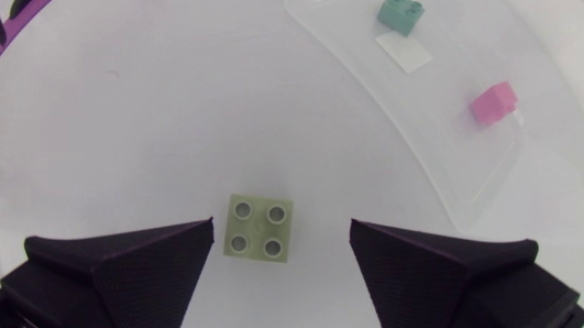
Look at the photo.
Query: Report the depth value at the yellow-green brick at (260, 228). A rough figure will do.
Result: The camera is 5 in from the yellow-green brick at (260, 228).
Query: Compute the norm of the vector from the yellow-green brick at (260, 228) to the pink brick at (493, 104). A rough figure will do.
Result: It's about 7 in.
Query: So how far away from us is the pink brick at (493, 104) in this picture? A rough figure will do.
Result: 5 in from the camera.
